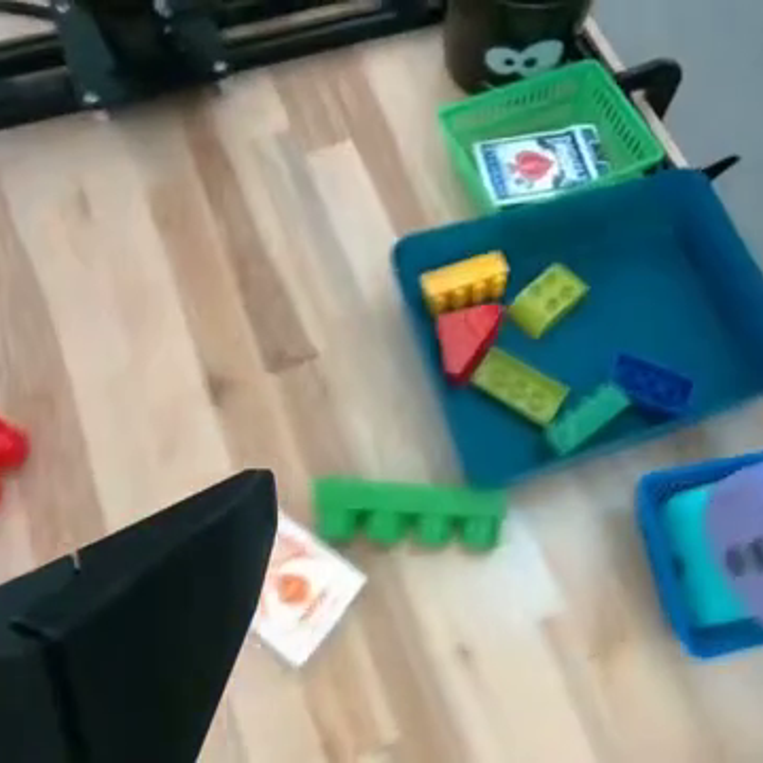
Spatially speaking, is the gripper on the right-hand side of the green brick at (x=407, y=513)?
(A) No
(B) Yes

(B)

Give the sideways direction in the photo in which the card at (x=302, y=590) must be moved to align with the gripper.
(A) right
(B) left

(A)

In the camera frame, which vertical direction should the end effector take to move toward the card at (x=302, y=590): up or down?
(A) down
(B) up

(A)

